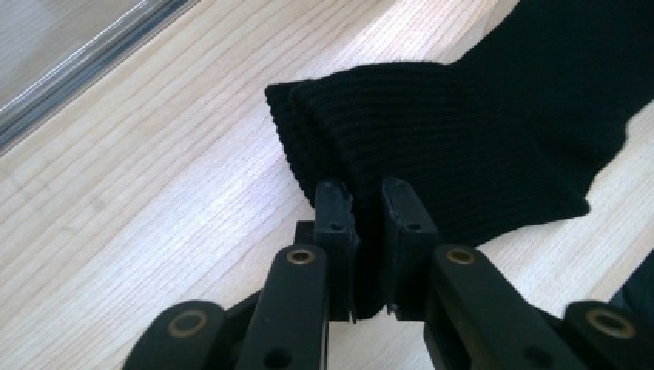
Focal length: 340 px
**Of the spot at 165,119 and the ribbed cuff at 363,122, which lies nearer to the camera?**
the ribbed cuff at 363,122

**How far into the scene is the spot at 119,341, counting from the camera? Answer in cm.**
14.6 centimetres

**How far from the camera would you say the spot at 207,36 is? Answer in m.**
0.164 metres

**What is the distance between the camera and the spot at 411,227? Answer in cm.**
7.8 centimetres

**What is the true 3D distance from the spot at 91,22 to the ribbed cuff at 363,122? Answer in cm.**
15.1 centimetres

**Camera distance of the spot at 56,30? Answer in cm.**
16.0 centimetres

